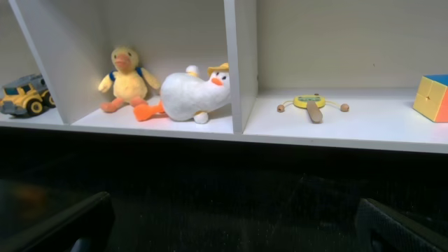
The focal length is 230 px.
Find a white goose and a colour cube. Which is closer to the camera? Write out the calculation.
White goose: pixel (192, 94), depth ~ 34.3 cm
Colour cube: pixel (433, 99), depth ~ 30.5 cm
Comparison: 30.5 < 34.3
Closer: colour cube
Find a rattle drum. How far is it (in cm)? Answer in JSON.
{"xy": [311, 105], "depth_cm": 36.2}
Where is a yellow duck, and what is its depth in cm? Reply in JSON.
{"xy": [126, 78], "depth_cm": 45.0}
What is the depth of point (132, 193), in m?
0.366
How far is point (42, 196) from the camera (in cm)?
38.4
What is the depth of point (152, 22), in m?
0.452
